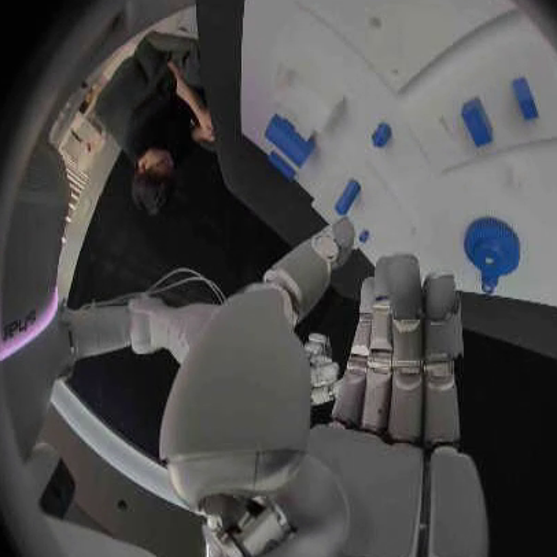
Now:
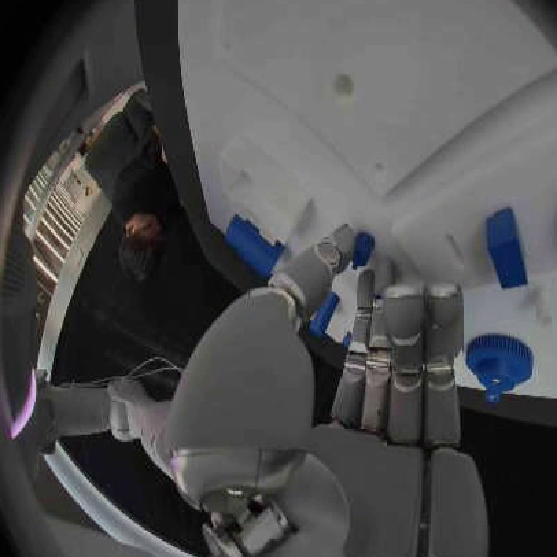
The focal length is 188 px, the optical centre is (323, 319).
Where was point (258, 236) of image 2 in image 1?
[294, 133]
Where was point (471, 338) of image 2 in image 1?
[467, 223]
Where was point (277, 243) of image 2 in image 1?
[311, 138]
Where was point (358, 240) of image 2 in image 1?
[379, 126]
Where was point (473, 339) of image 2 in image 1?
[470, 225]
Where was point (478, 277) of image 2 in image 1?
[466, 155]
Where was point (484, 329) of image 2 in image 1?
[478, 213]
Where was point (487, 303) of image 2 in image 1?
[477, 183]
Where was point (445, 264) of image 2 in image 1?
[441, 142]
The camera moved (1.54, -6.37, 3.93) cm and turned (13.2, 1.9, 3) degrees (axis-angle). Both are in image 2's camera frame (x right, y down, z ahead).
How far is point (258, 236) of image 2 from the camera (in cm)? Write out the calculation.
In image 1: (294, 133)
Lens distortion: too large to triangulate
Depth ≈ 17.4 cm
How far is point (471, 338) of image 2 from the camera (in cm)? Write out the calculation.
In image 1: (467, 223)
Lens distortion: too large to triangulate
Depth ≈ 13.1 cm
